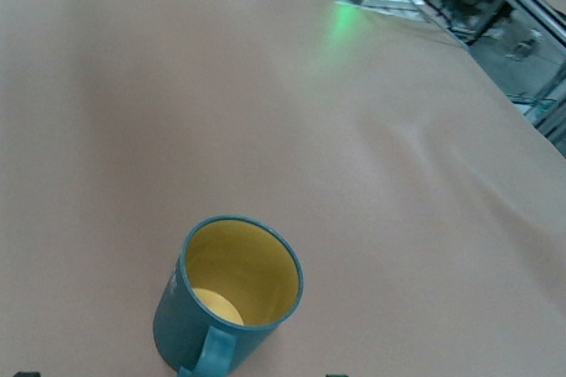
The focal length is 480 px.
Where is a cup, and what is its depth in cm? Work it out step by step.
Pixel: (236, 284)
Endpoints: (160, 354), (277, 235)
Apparent size = √((277 − 160)² + (354 − 235)²) = 167 px
True size ≈ 11.9 cm
Depth = focal length × true size ÷ apparent size = 480 × 11.9 ÷ 167 = 34.2 cm
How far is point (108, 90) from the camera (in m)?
0.514
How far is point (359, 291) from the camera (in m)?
0.445
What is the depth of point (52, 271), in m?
0.363
